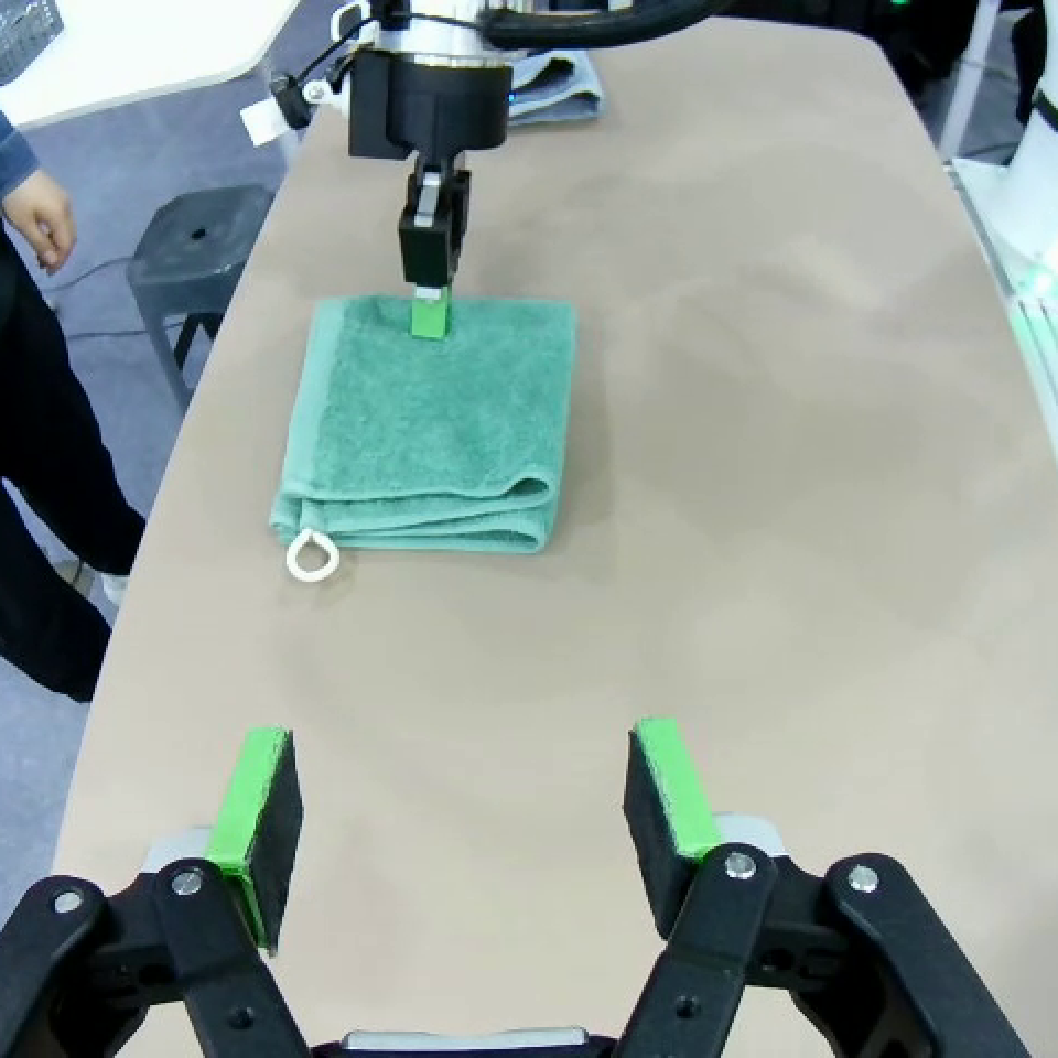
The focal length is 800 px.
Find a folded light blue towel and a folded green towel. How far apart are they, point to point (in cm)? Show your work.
Folded light blue towel: at (554, 84), depth ≈ 62.9 cm
Folded green towel: at (433, 422), depth ≈ 47.7 cm
Difference in the image plane ≈ 35.0 cm
Depth difference = 62.9 − 47.7 = 15.2 cm
Total distance = √(difference in the image plane² + depth difference²) = √(35.0² + 15.2²) = 38.2 cm
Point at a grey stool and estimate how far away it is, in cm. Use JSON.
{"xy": [212, 232], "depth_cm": 136.9}
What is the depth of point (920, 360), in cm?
47.9
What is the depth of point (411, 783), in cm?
39.3
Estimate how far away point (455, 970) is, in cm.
34.5
